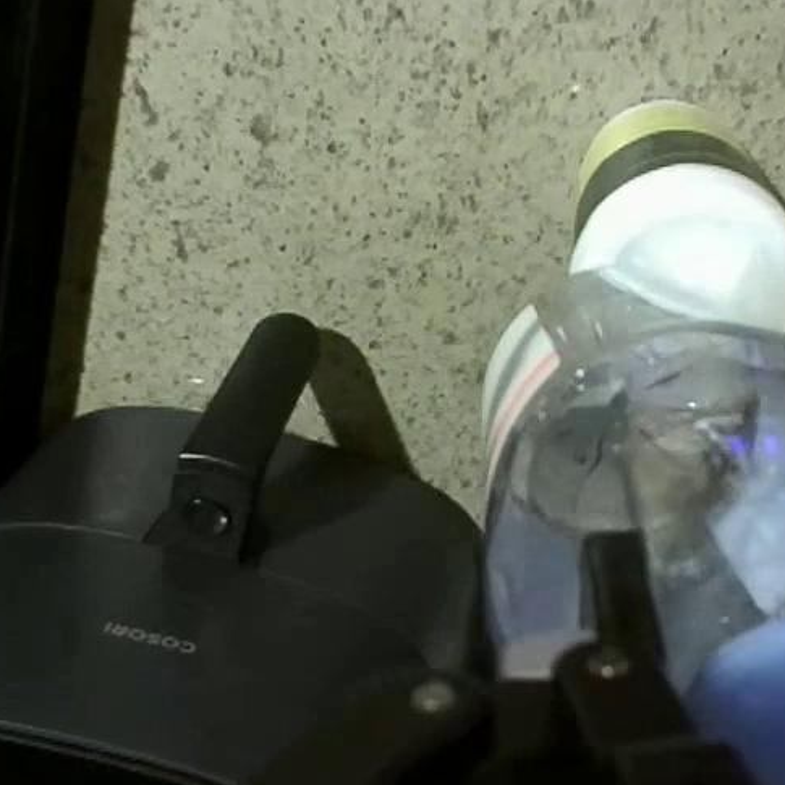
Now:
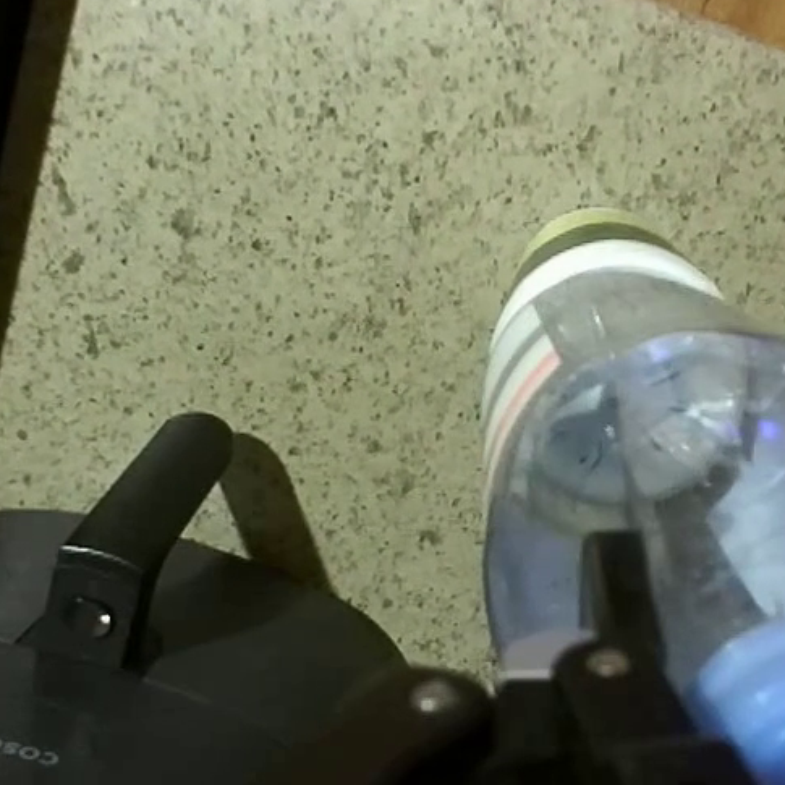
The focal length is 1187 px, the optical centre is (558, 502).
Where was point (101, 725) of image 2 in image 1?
[227, 615]
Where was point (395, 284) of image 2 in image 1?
[466, 181]
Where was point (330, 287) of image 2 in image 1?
[403, 186]
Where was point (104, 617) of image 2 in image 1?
[222, 518]
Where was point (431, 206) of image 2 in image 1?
[498, 103]
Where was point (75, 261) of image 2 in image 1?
[160, 169]
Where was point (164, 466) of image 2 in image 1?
[261, 372]
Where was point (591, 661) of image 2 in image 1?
on the gripper
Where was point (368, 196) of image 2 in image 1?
[436, 96]
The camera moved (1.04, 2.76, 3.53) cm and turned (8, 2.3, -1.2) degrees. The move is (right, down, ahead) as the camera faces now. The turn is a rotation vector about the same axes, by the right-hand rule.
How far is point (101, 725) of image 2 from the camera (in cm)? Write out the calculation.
In image 1: (227, 615)
Lens distortion: small
Corrected for the turn = (227, 615) rotated by (-8, -2.3, 1.2) degrees = (162, 780)
Parallax in x = 162 - 101 = 61 px
Pixels from centre = 162 - 558 = -396 px
Depth = (focal length × move right - pixels from centre × move ahead) / parallax = (1187 × 1.04 - (-396) × 3.53) / 61 = (1234.48 - (-1397.88)) / 61 = 2632.36 / 61 = 43.2 cm
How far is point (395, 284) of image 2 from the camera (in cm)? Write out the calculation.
In image 1: (466, 181)
Lens distortion: small
Corrected for the turn = (466, 181) rotated by (-8, -2.3, 1.2) degrees = (426, 350)
Parallax in y = 350 - 284 = 66 px
Pixels from centre = 350 - 502 = -152 px
Depth = (focal length × move down - pixels from centre × move ahead) / parallax = (1187 × 2.76 - (-152) × 3.53) / 66 = (3276.12 - (-536.56)) / 66 = 3812.68 / 66 = 57.8 cm
